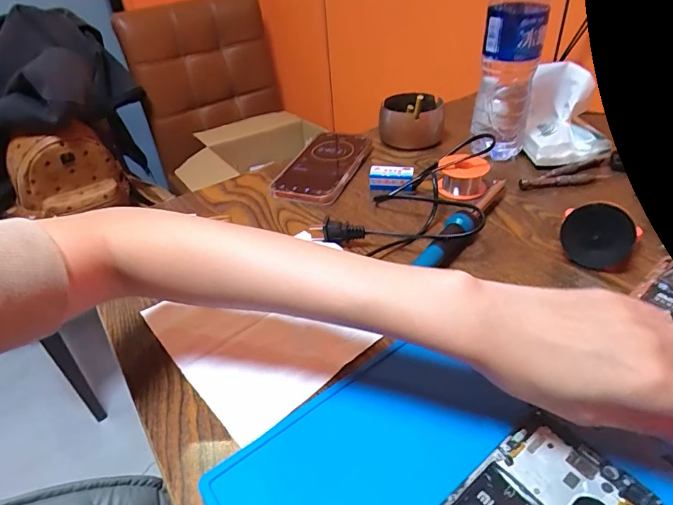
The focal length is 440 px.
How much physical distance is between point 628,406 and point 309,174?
15.96 inches

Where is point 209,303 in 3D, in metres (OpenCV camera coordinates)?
(-0.079, 0.031, 0.273)

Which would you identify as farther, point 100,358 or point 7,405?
point 100,358

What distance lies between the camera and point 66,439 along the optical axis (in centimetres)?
117.4

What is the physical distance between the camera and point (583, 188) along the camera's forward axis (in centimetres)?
48.1

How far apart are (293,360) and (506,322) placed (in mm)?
154

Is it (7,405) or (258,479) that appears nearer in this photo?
(258,479)

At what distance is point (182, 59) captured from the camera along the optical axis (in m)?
1.214

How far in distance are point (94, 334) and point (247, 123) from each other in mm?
879

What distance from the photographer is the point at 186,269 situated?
0.850ft

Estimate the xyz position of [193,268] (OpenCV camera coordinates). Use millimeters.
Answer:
(-84, 9, 259)

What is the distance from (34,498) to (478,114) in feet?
2.032

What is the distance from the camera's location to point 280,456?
26.5 centimetres

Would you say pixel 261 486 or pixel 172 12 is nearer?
pixel 261 486

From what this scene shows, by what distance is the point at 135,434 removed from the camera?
1.184 m

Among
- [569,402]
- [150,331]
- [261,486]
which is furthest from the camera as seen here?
[150,331]

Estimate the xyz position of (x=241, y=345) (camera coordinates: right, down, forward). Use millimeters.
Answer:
(-72, 70, 331)

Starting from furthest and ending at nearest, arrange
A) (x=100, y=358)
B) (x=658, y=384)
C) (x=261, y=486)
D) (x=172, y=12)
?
(x=100, y=358)
(x=172, y=12)
(x=261, y=486)
(x=658, y=384)

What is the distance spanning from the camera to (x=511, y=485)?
9.30 inches

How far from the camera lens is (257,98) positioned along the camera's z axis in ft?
4.438

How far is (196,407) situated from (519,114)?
0.456 metres

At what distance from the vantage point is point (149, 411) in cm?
29.5

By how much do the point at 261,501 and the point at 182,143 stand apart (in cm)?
127.0
